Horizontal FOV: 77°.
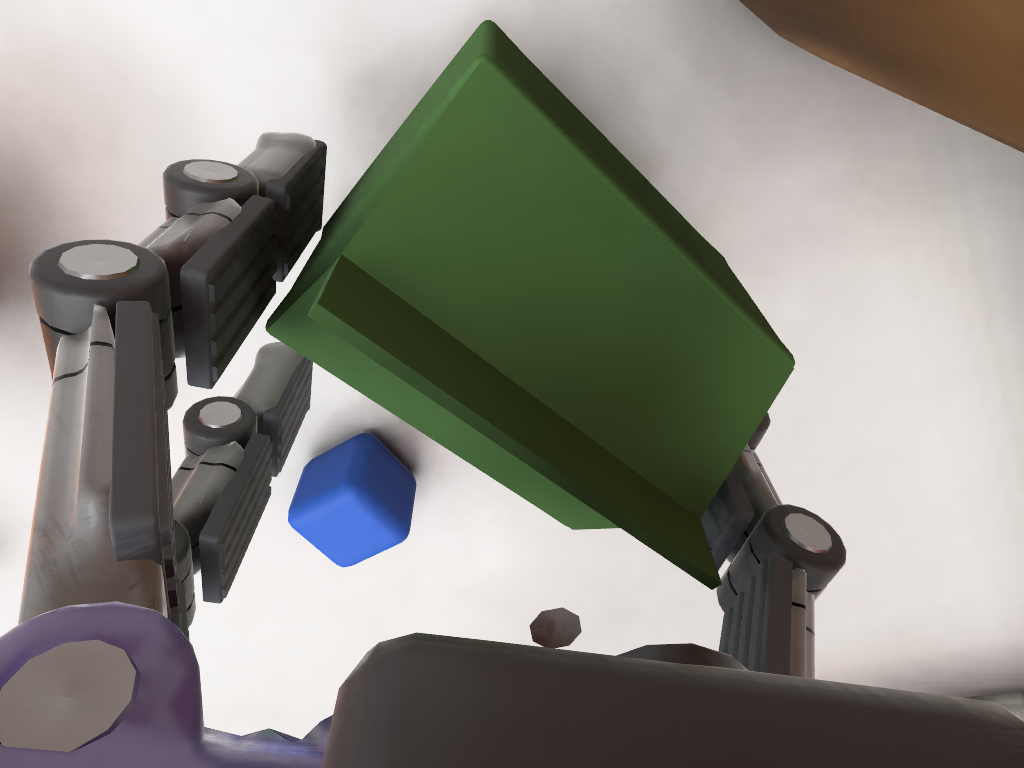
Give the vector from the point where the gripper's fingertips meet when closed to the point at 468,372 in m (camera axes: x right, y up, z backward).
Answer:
(0.001, -0.005, 0.065)

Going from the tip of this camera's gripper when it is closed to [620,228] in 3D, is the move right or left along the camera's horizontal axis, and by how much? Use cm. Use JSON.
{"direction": "right", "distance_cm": 2.4}

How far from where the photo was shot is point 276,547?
276 mm

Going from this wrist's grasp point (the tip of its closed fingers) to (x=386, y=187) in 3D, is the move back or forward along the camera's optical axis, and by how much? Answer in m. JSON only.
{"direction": "back", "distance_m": 0.056}

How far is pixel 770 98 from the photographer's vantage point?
0.583ft

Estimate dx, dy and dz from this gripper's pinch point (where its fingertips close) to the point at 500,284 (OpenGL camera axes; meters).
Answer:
(0.005, 0.008, 0.059)

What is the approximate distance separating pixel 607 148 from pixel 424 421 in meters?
0.064

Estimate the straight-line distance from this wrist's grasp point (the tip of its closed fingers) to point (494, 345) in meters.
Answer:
0.059

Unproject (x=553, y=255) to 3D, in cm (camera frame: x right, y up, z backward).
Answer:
(0.6, 1.9, -9.7)

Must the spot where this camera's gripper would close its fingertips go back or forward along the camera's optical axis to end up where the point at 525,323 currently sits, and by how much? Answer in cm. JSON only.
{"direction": "back", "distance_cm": 5.7}

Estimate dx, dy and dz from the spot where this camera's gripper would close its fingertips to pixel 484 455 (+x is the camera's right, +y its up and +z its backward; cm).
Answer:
(0.1, -2.0, 3.0)

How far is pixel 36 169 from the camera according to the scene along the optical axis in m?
0.184

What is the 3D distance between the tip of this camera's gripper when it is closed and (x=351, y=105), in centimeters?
8.2

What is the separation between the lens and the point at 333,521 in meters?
0.220

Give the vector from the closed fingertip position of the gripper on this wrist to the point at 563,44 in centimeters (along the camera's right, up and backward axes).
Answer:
(2.0, 8.3, -1.5)

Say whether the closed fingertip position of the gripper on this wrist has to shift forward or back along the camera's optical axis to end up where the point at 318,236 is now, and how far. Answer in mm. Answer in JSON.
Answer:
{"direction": "forward", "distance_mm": 43}

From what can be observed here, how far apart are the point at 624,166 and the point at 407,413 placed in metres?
0.063

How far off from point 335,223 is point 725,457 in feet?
0.274

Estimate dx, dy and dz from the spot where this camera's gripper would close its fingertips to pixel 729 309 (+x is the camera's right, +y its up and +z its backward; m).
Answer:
(0.044, 0.006, 0.043)

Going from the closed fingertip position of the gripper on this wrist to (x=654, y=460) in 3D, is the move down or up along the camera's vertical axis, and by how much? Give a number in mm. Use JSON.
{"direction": "down", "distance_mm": 20}
